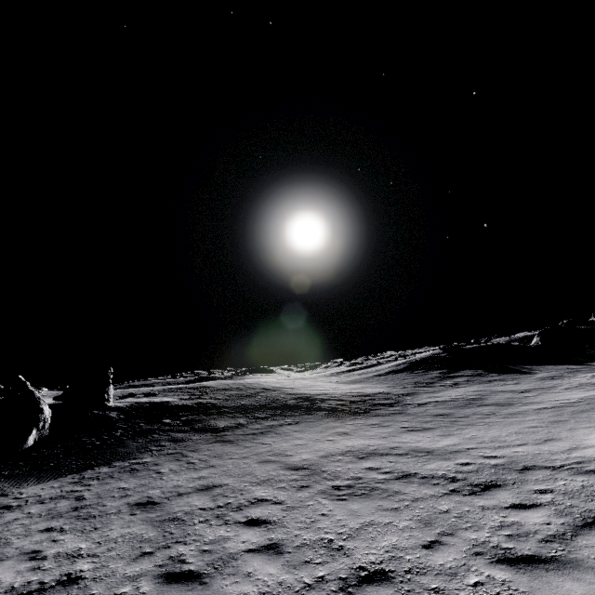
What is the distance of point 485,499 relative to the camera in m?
6.59

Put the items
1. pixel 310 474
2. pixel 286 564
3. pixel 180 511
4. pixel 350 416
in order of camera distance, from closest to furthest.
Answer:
pixel 286 564
pixel 180 511
pixel 310 474
pixel 350 416

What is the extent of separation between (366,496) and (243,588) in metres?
3.73

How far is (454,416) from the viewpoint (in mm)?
14109

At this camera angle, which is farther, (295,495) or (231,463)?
(231,463)

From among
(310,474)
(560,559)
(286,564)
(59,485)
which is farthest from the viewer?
(59,485)

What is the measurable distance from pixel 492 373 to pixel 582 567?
2513 cm

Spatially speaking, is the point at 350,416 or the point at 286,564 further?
the point at 350,416

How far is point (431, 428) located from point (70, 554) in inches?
492

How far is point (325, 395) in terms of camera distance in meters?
22.7

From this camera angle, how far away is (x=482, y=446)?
9820 mm

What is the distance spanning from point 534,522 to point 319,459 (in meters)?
6.53

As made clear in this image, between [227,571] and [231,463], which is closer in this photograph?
[227,571]

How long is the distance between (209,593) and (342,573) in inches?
87.6

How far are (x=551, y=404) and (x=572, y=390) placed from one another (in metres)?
4.35

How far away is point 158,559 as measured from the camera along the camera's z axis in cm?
609

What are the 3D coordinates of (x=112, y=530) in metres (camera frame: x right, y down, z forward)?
(-4.67, 5.89, 7.53)

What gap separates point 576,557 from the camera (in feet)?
14.5

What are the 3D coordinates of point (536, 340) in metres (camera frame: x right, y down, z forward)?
(28.39, 5.13, 35.28)

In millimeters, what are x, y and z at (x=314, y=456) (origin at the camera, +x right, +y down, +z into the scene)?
(644, 5936, 11141)

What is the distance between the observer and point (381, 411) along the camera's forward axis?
56.2 feet

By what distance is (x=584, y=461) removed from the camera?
7.53 meters

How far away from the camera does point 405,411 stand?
16406 mm
